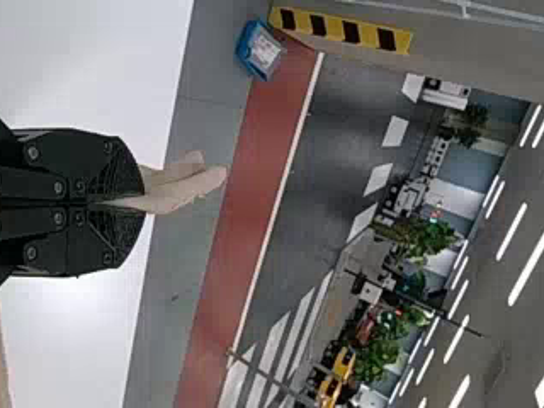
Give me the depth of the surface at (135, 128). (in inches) Approx. 20.0 in.
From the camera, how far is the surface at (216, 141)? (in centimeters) Approx. 217.5 cm.
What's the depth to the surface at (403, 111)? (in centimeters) Approx. 694.8 cm.
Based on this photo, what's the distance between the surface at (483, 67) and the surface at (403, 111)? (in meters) Approx. 5.590 m.
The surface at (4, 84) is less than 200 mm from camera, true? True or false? False.
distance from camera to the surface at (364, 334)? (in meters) Approx. 10.466 m.
